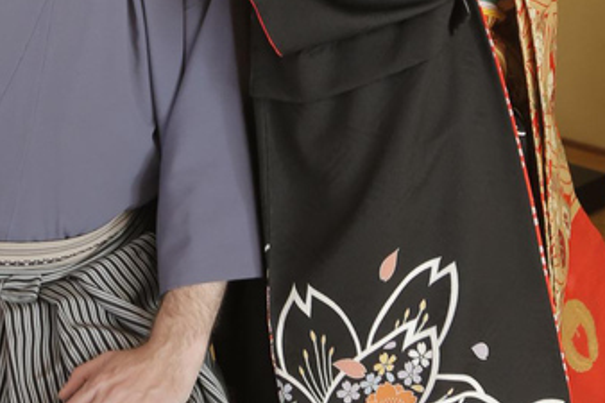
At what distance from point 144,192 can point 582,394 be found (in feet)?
2.32

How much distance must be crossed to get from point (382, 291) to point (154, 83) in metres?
0.42

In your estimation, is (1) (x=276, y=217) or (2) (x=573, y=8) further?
(2) (x=573, y=8)

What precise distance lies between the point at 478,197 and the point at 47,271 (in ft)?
1.94

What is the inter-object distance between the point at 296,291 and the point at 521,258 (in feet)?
1.01

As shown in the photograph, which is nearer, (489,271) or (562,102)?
(489,271)

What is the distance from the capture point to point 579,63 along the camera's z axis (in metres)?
4.20

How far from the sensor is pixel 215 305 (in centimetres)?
227

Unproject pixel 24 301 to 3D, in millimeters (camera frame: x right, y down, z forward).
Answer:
(-379, 137, 2254)

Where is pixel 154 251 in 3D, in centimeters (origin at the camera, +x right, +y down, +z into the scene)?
(-21, 7, 235)

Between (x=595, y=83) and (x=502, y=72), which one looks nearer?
(x=502, y=72)

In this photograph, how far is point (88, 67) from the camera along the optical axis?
2197 millimetres

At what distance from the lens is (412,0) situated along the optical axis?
2.11 metres

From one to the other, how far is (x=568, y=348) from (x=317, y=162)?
1.64 ft

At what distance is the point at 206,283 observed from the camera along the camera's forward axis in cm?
224

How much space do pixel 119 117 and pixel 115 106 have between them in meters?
0.02

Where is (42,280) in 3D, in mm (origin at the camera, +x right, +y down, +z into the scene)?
(-358, 108, 2272)

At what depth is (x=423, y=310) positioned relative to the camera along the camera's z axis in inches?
87.8

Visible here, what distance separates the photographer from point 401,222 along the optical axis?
2208mm

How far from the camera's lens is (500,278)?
2255 millimetres

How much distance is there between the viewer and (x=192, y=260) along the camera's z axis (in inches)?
87.5
